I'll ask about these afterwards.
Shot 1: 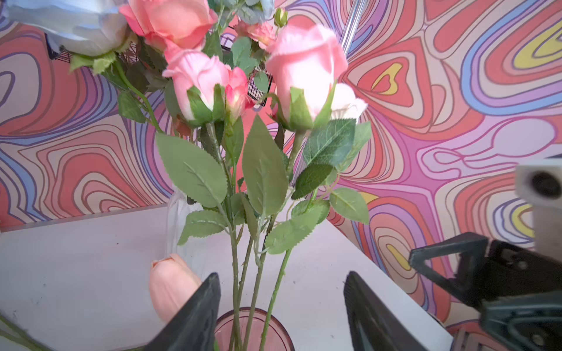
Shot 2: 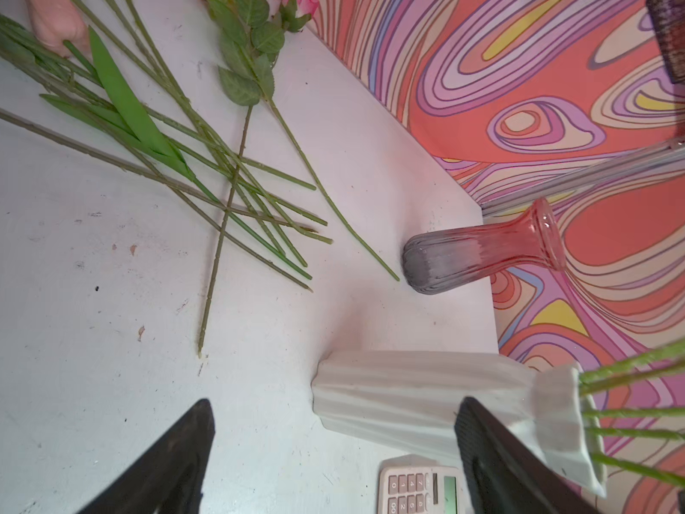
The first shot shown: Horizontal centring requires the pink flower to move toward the right.
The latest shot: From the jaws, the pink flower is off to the left as seen in the photo.
